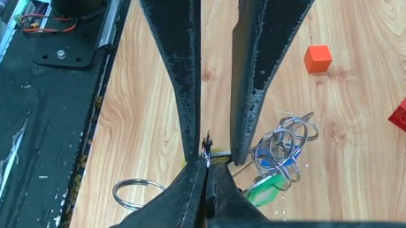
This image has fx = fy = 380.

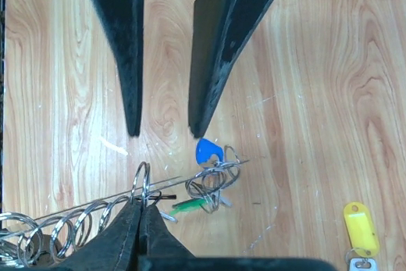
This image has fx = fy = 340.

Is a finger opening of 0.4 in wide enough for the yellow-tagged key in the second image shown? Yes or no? no
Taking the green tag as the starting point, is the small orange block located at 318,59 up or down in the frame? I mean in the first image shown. up
